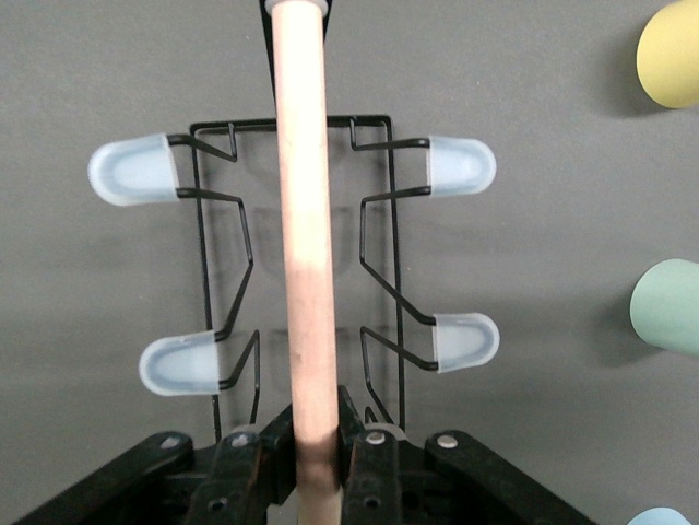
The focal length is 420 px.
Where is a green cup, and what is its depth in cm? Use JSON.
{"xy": [666, 294], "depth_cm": 32.7}
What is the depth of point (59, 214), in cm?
27.9
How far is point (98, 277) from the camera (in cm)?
28.9
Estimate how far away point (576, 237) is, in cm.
33.8
